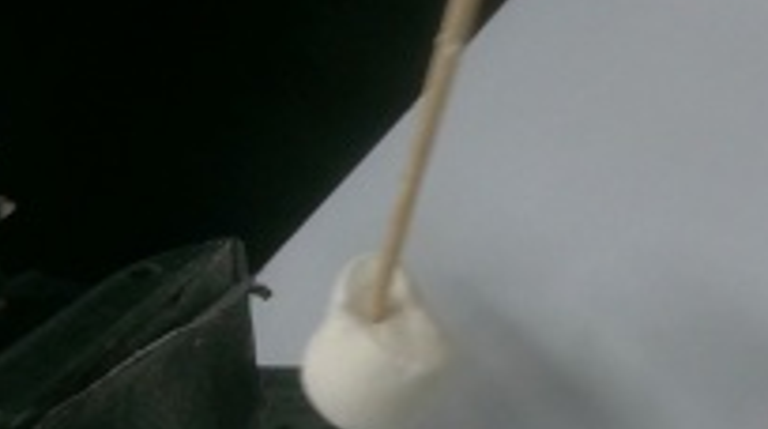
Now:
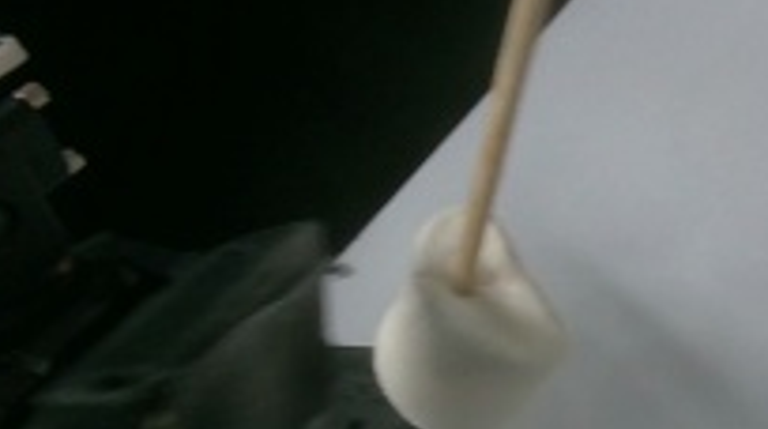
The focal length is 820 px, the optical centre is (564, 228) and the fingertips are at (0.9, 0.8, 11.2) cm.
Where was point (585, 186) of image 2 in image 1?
[489, 214]
